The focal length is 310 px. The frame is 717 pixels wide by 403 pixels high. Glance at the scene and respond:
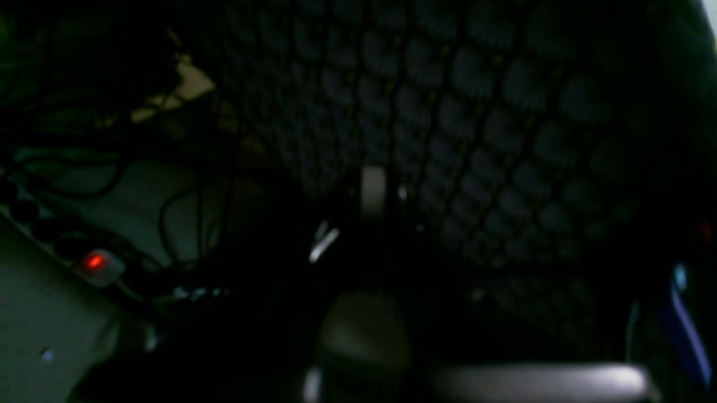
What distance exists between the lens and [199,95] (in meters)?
0.720

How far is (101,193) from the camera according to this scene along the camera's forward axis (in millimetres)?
561

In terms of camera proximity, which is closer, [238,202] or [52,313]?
[52,313]

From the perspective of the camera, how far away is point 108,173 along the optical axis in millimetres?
575

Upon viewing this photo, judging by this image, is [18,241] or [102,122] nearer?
[18,241]

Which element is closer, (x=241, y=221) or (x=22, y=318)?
(x=22, y=318)

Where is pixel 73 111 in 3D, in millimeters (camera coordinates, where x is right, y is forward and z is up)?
(-548, 564, 175)

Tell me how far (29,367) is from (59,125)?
40.9cm

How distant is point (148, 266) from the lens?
1.898ft

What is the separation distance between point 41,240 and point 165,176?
9.38 inches

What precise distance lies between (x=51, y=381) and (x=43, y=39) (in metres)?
0.610

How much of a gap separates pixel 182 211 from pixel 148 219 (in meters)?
0.062

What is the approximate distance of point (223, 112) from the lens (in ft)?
2.452

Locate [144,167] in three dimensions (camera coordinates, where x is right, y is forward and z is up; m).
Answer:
(-0.448, 0.615, 0.077)

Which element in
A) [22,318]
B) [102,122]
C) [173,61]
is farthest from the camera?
[173,61]

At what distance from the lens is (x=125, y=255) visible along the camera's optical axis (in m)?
0.505

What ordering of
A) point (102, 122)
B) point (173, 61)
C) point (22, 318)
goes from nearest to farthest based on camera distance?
1. point (22, 318)
2. point (102, 122)
3. point (173, 61)

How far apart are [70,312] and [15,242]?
0.141m

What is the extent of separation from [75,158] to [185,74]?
0.975ft

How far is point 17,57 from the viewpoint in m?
0.530

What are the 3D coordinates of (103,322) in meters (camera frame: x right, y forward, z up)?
(-0.453, 0.522, -0.204)

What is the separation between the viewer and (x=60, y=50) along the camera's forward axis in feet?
1.881

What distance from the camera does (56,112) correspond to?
1.795 feet
